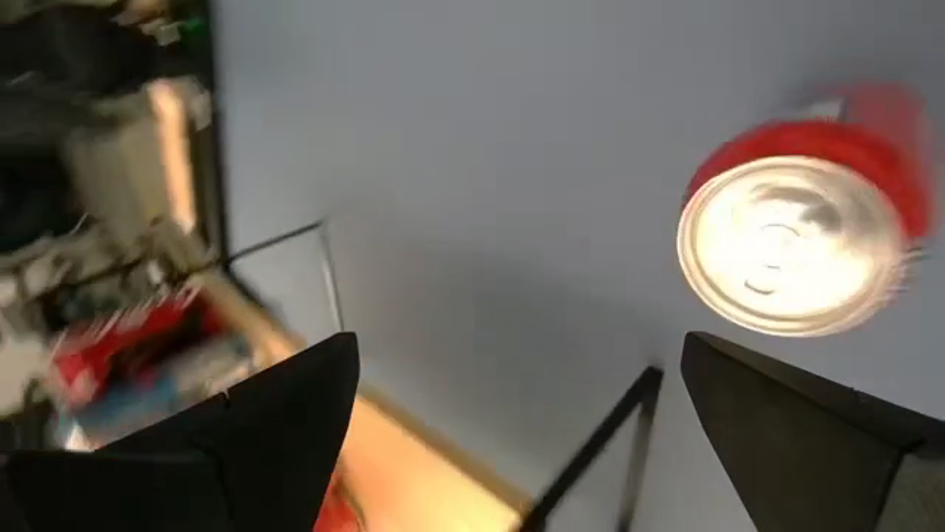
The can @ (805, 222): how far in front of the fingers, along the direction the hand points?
Something like 5.3 centimetres.

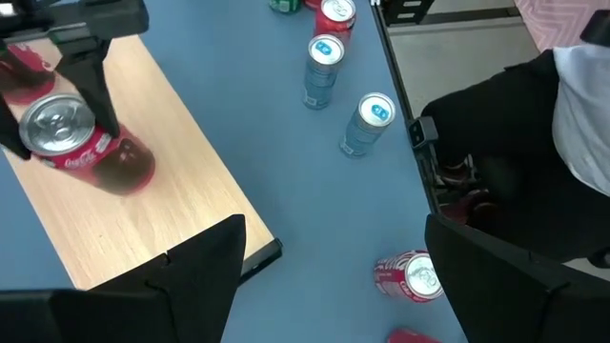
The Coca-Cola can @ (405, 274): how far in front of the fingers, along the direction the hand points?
Something like 21.6 centimetres.

